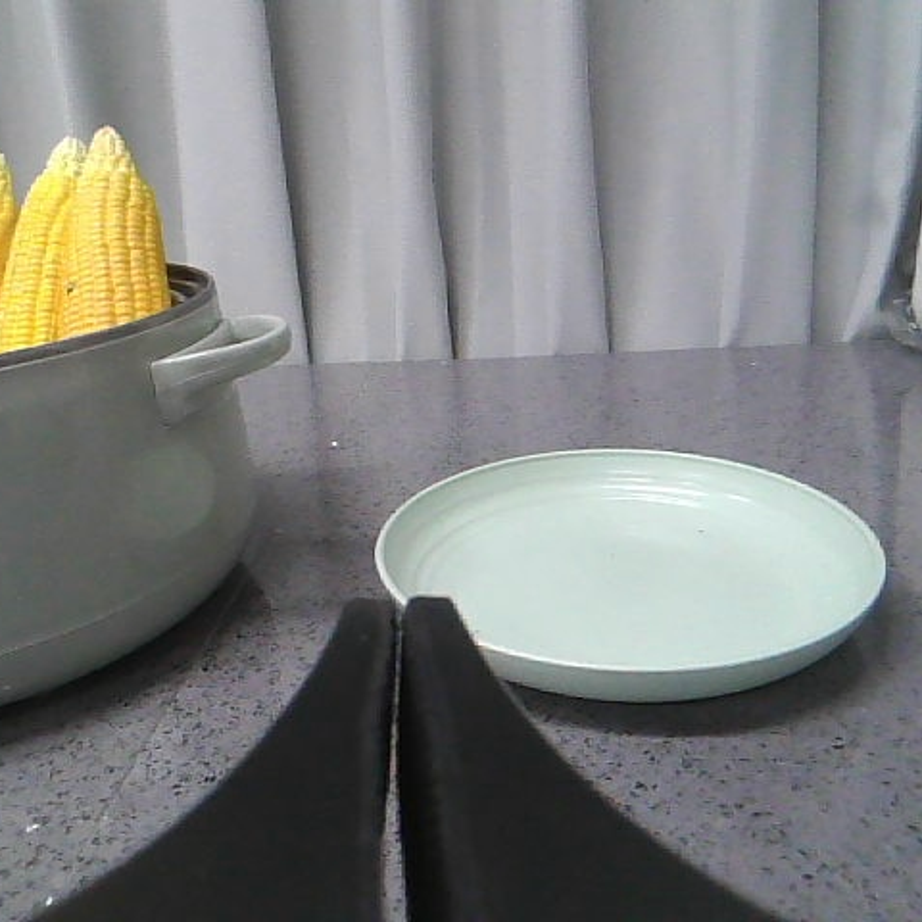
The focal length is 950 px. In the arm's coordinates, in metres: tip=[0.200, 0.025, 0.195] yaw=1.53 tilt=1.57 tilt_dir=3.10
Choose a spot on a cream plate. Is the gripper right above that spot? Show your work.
Cream plate: pixel (607, 575)
Going straight down, the gripper lands: below the image
Offset right in the image ≈ 0.078 m
Offset up in the image ≈ 0.254 m
Image right, in the arm's axes = (cos(yaw), sin(yaw)) = (cos(1.53), sin(1.53)) = (0.041, 0.999)
Image up, in the arm's axes = (-sin(yaw), cos(yaw)) = (-0.999, 0.041)
Move = offset right · image right + offset up · image up = 0.078 · (0.041, 0.999) + 0.254 · (-0.999, 0.041) = (-0.251, 0.088) m
New position = tip + move = (0.200, 0.025) + (-0.251, 0.088) = (-0.051, 0.113) m
Length of the move = √((-0.251)² + 0.088²) = 0.266 m
Lined up (within 0.02 m)? 0.266 ≥ 0.02, so no
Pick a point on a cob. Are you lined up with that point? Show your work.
Cob: pixel (118, 264)
Going straight down, the gripper lands: below the image
Offset right in the image ≈ -0.120 m
Offset up in the image ≈ 0.313 m
Image right, in the arm's axes = (cos(yaw), sin(yaw)) = (cos(1.53), sin(1.53)) = (0.041, 0.999)
Image up, in the arm's axes = (-sin(yaw), cos(yaw)) = (-0.999, 0.041)
Move = offset right · image right + offset up · image up = -0.120 · (0.041, 0.999) + 0.313 · (-0.999, 0.041) = (-0.318, -0.107) m
New position = tip + move = (0.200, 0.025) + (-0.318, -0.107) = (-0.118, -0.082) m
Length of the move = √((-0.318)² + (-0.107)²) = 0.336 m
Lined up (within 0.02 m)? 0.336 ≥ 0.02, so no
